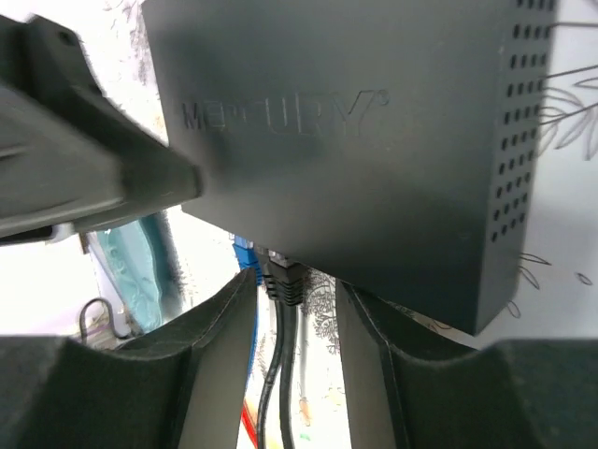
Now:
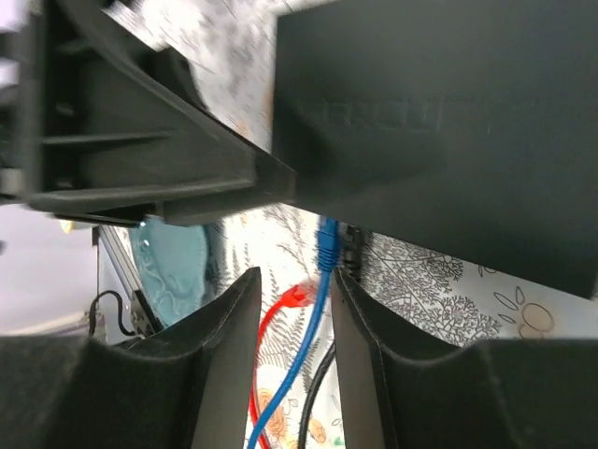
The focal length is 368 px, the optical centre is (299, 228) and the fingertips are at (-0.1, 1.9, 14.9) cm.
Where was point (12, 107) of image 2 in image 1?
out of view
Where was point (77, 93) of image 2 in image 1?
out of view
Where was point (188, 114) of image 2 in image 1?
[33, 124]
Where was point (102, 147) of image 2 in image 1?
out of view
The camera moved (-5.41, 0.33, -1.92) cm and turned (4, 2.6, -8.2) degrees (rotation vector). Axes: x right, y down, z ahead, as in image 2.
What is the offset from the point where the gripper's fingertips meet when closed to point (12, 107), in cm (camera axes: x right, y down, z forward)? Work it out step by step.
In image 1: out of view, so can't triangulate
Estimated depth ≈ 15.2 cm
Right of the camera ≈ -12.0 cm
Down from the camera ≈ -5.1 cm
From the fingertips = (right, down, depth) - fingertips = (-12.0, -5.1, 15.2) - (-0.1, 1.9, 14.9) = (-11.9, -7.0, 0.3) cm
Is that point where the fingertips would close? no
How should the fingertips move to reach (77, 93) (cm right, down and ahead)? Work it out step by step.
In image 1: out of view, so can't triangulate
Estimated depth ≈ 14.7 cm
Right of the camera ≈ -9.0 cm
Down from the camera ≈ -5.5 cm
From the fingertips = (right, down, depth) - fingertips = (-9.0, -5.5, 14.7) - (-0.1, 1.9, 14.9) = (-8.9, -7.4, -0.2) cm
Is that point where the fingertips would close? no
